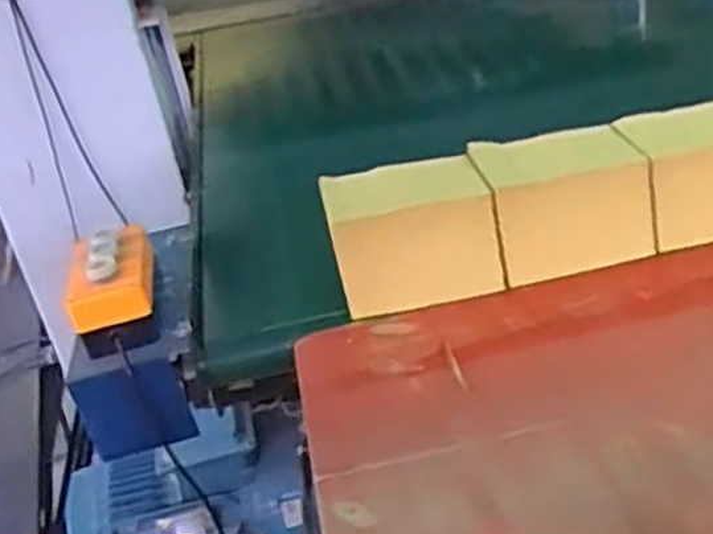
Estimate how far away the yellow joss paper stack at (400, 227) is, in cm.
97.7
